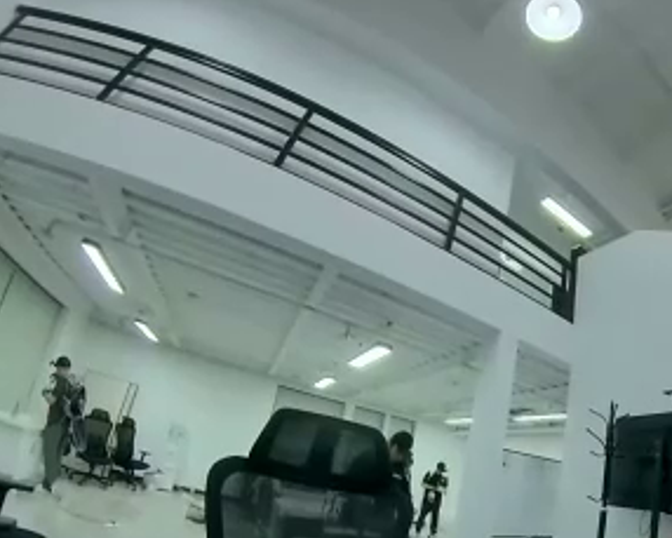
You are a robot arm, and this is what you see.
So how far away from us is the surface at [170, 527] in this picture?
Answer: 3.74 meters
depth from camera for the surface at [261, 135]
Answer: 2.99 meters
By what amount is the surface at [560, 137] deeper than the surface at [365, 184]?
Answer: 1.05 meters
